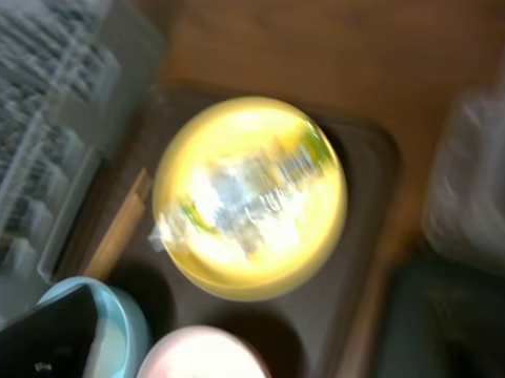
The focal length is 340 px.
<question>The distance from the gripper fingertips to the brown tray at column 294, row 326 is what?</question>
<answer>22.3 cm</answer>
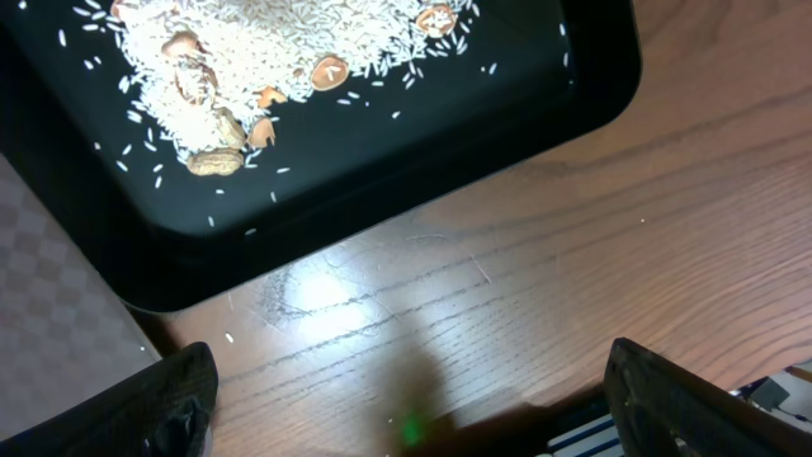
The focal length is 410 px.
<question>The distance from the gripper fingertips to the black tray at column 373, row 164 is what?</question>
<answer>15.0 cm</answer>
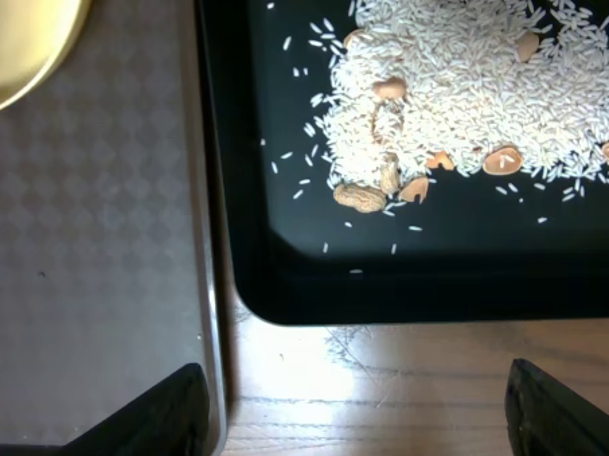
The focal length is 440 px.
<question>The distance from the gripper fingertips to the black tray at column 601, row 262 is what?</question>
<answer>20.2 cm</answer>
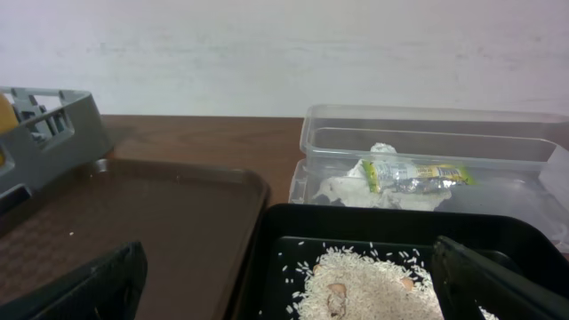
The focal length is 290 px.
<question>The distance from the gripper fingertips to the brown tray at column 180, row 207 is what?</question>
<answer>30.4 cm</answer>
